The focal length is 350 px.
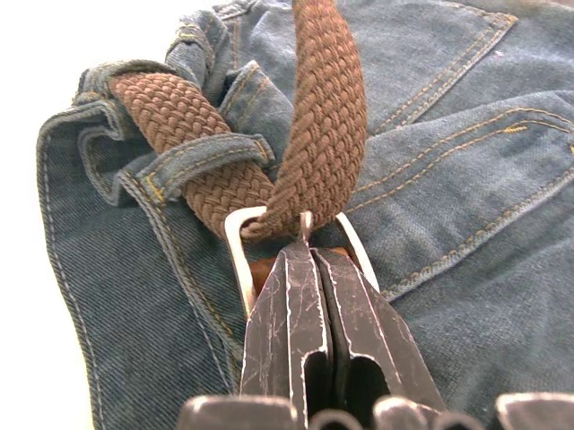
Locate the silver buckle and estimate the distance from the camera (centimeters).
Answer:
(241, 256), 9.7 centimeters

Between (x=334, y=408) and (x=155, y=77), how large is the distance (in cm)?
12.5

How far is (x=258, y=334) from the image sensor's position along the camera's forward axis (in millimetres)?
63

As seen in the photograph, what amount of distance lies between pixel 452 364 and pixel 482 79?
0.422ft

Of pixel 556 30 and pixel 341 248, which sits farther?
pixel 556 30

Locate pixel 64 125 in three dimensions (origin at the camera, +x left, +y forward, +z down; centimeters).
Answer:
(8.3, 12.9, -3.3)

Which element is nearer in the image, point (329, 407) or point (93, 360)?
point (329, 407)

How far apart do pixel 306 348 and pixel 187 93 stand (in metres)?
0.105

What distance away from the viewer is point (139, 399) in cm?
9.8

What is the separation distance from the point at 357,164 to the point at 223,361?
6.8 cm

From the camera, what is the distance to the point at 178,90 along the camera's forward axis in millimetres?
129

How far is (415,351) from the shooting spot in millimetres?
61

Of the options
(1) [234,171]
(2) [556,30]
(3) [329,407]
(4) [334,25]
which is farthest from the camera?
(2) [556,30]

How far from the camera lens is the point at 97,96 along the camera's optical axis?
0.425ft

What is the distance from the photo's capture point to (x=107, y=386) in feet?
0.330

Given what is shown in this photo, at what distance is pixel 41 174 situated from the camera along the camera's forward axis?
130 mm

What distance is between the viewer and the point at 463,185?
0.124 meters

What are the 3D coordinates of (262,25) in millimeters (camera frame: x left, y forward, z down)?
(14, 194, -105)
